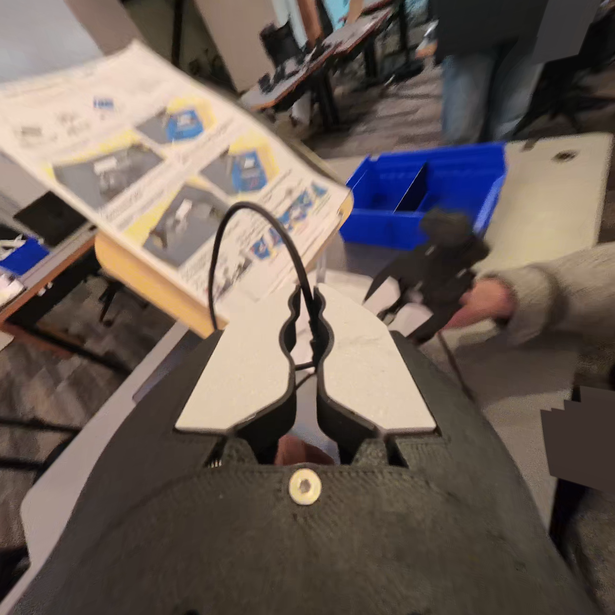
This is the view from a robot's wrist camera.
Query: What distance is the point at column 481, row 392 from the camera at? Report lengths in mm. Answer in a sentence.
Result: The range from the camera to the point at column 481, row 392 is 348 mm.
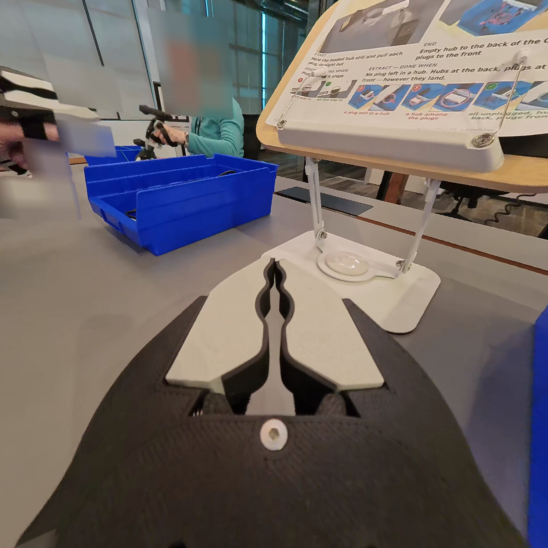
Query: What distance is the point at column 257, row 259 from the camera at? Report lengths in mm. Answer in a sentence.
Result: The range from the camera to the point at column 257, row 259 is 361 mm.
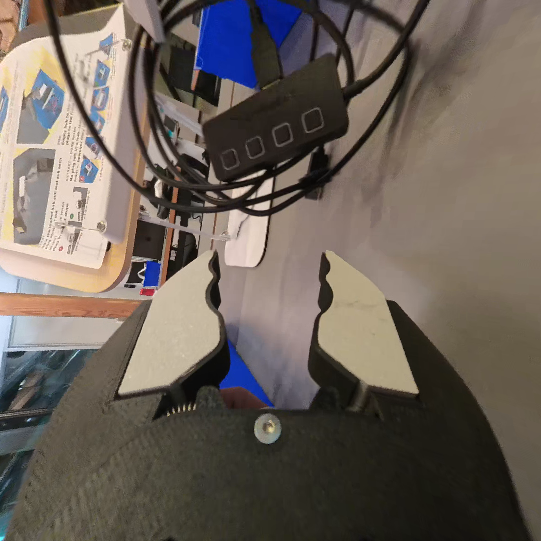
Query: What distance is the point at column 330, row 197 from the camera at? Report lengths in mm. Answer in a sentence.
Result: The range from the camera to the point at column 330, row 197 is 196 mm.
